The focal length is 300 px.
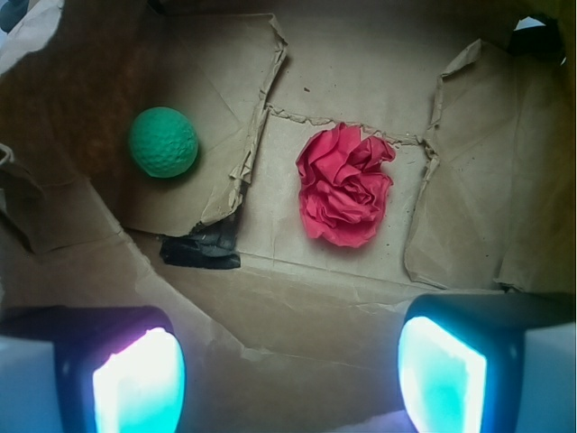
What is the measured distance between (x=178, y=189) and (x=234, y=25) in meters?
0.119

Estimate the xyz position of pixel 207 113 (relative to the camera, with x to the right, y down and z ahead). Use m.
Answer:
(-0.044, -0.071, 0.195)

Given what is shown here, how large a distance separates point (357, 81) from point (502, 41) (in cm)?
9.3

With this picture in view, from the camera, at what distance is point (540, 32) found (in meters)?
0.149

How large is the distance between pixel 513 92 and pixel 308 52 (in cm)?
12.8

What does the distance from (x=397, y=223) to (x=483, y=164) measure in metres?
0.061

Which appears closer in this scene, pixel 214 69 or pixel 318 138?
pixel 318 138

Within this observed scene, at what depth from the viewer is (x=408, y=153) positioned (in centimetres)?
17.9

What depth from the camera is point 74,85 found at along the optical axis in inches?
6.45

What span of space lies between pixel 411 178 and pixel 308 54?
0.341 ft

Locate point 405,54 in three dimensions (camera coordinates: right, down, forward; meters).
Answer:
(0.084, -0.107, 0.184)

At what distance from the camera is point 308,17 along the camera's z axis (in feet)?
0.624

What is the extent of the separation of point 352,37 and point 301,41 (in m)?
0.034

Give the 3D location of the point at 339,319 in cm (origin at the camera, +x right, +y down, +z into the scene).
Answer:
(3.6, 5.5, 16.5)

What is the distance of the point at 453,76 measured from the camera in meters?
0.171

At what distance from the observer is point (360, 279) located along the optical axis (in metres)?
0.174

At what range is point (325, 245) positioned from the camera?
7.07 inches

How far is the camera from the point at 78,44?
0.157 meters

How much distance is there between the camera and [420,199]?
17.0 centimetres
